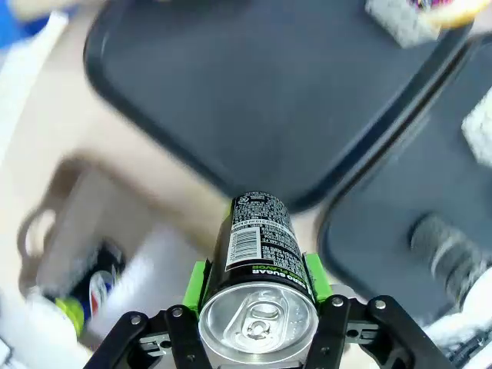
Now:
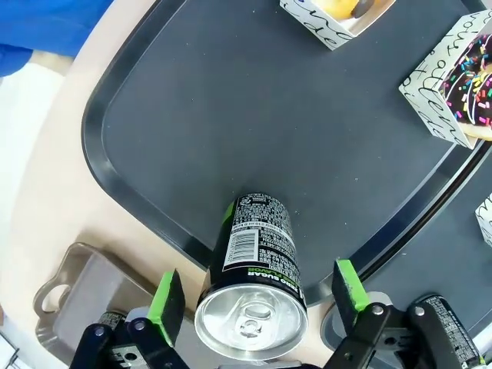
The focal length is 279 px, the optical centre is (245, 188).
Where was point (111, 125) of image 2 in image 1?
[112, 38]
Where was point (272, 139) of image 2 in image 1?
[256, 39]
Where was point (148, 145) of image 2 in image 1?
[145, 51]
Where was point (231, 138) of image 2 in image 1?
[219, 39]
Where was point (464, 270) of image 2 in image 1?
[461, 191]
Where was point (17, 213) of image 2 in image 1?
[12, 144]
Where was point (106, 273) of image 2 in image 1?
[93, 194]
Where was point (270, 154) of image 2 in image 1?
[254, 52]
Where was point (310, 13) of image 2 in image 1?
out of view
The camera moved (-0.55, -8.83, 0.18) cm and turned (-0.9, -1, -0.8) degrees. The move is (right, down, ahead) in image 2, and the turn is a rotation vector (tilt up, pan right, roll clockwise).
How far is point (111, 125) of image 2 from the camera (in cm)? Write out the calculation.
Same point in image 1: (112, 38)
Lens distortion: too large to triangulate
Depth: about 20.3 cm
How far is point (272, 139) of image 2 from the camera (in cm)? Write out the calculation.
Same point in image 1: (256, 39)
Lens distortion: too large to triangulate
Depth: about 20.0 cm
